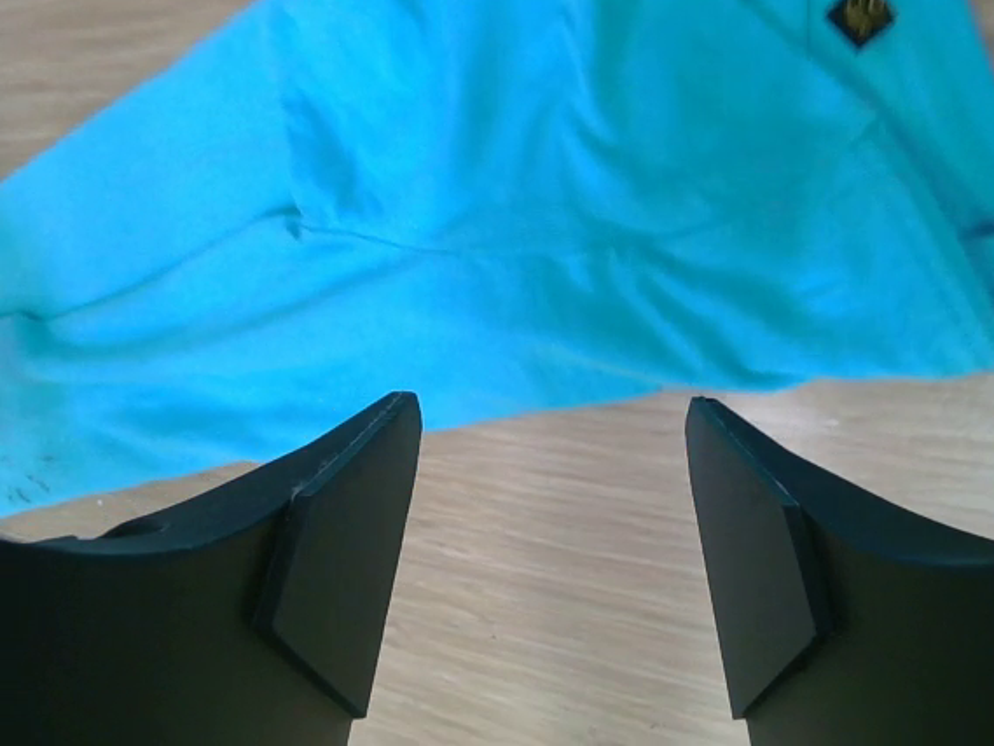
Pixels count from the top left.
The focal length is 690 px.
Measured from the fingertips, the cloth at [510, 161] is 12.2 centimeters away.
